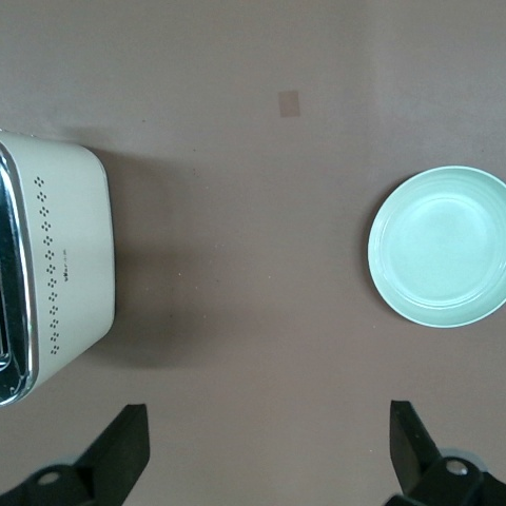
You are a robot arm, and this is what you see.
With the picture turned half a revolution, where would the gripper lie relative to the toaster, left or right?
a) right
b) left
b)
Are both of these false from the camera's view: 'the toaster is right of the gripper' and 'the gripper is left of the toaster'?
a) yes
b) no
a)
